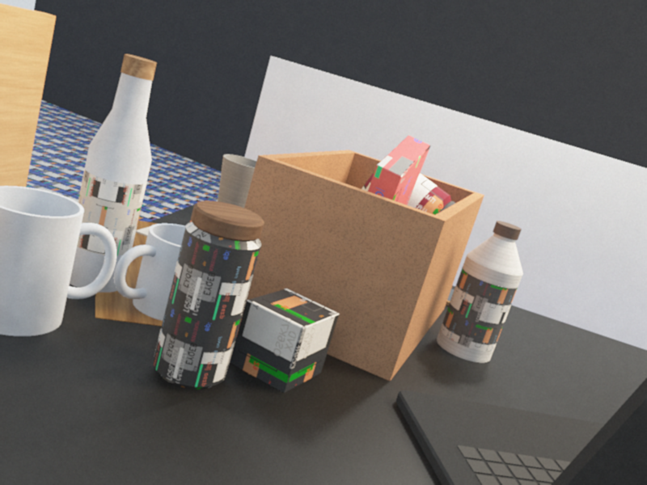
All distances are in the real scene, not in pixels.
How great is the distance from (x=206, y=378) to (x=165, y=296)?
0.433ft

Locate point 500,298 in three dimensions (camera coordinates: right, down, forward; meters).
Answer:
(0.202, 0.064, 0.769)

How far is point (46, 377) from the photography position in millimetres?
505

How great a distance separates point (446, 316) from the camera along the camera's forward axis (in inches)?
31.85

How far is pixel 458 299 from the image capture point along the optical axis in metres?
0.788

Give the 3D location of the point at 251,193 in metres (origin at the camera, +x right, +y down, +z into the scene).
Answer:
(-0.073, -0.050, 0.692)

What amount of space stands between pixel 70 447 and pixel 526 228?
1017 millimetres

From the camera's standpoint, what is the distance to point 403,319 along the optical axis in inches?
25.80

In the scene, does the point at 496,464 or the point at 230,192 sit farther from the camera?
the point at 230,192

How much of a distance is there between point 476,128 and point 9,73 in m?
0.808

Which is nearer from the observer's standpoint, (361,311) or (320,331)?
(320,331)

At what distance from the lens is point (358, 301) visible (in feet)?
2.194

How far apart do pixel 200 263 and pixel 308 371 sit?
6.44 inches

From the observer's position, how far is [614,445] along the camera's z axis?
0.363 metres

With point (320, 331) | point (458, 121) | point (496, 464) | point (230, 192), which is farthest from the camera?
point (458, 121)

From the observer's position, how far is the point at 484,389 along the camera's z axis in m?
0.719

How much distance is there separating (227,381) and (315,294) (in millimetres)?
145

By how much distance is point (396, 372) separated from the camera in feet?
2.284

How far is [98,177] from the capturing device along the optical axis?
642 millimetres

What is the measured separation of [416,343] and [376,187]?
0.203 metres

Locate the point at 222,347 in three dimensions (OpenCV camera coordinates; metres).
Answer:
(-0.082, 0.085, 0.541)

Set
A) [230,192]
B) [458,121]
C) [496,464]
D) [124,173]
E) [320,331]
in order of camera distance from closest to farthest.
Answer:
[496,464] → [320,331] → [124,173] → [230,192] → [458,121]
